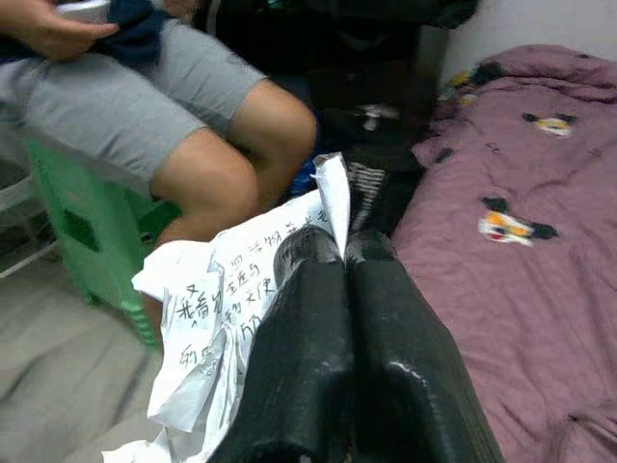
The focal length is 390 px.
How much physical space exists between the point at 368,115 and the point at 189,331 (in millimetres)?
1040

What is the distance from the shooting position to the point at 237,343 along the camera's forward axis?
111mm

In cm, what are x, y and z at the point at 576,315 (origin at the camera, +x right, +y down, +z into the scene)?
(34.6, 11.1, 50.5)

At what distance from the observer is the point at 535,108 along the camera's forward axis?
1.01m

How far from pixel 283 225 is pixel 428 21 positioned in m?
0.91

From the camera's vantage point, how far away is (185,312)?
0.384ft

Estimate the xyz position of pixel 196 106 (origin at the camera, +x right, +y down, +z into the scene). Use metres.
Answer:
(-0.211, -0.231, 0.741)

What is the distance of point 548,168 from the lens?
793 mm

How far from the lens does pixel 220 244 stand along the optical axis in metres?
0.13

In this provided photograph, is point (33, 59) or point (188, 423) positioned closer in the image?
point (188, 423)

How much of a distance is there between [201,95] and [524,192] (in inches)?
24.81

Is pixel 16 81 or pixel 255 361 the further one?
pixel 16 81

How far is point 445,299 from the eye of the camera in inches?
20.90

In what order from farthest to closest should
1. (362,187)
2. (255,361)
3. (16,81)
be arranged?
1. (362,187)
2. (16,81)
3. (255,361)

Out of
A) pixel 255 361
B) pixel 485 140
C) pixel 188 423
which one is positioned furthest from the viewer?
pixel 485 140

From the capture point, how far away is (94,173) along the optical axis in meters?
0.64

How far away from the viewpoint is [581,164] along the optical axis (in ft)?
2.64

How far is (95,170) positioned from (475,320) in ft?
1.98

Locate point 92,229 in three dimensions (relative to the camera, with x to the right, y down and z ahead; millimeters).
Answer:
(-479, -1, 872)

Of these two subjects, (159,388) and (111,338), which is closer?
(159,388)

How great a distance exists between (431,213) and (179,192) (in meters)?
0.43

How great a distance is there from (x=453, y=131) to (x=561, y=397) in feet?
2.38

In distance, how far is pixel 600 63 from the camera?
1028 mm
